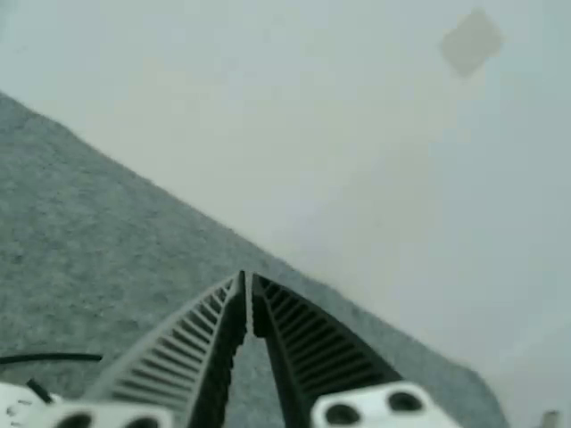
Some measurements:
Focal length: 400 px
Query: does the point at (343, 114) sit closer to the lens than the point at (146, 349) does
1. No 2. Yes
Result: 1. No
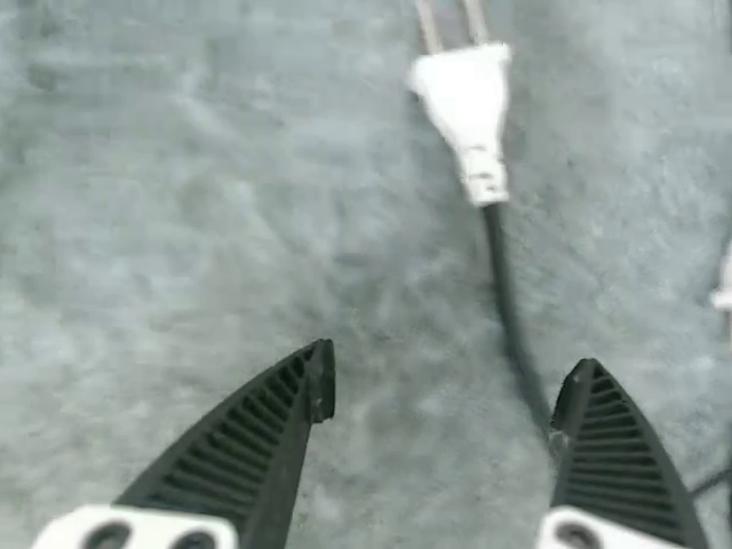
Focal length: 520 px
Query: does the point at (368, 264) sit closer to the lens than the point at (578, 531) does
1. Yes 2. No
Result: 2. No
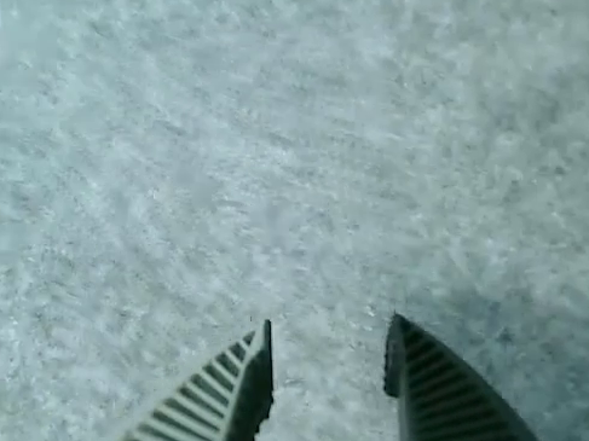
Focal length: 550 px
Query: does the point at (155, 274) sit closer to the lens than the point at (567, 13) does
1. Yes 2. No
Result: 2. No
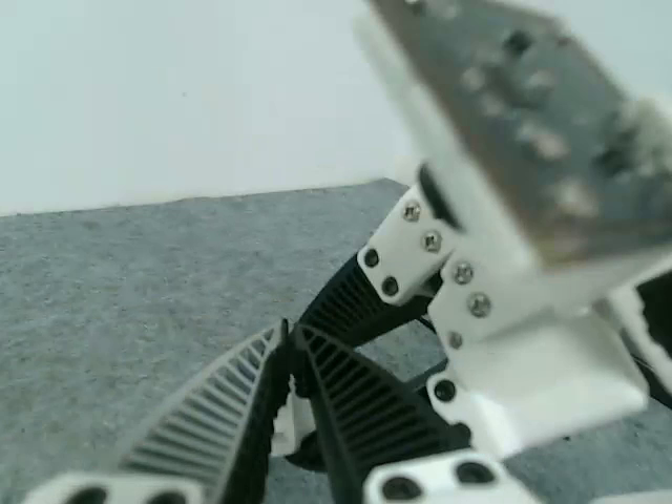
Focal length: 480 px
Query: does the point at (374, 486) sit closer to the lens than the point at (252, 273) does
1. Yes 2. No
Result: 1. Yes
